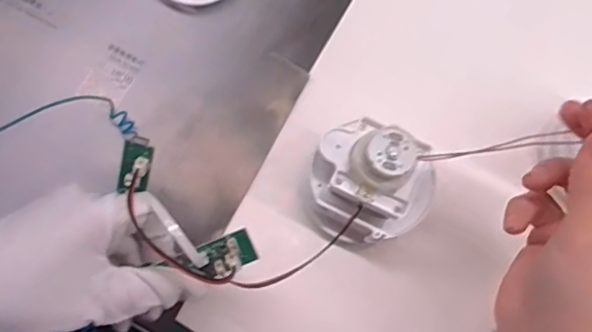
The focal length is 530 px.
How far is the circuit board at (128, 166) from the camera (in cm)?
28.7
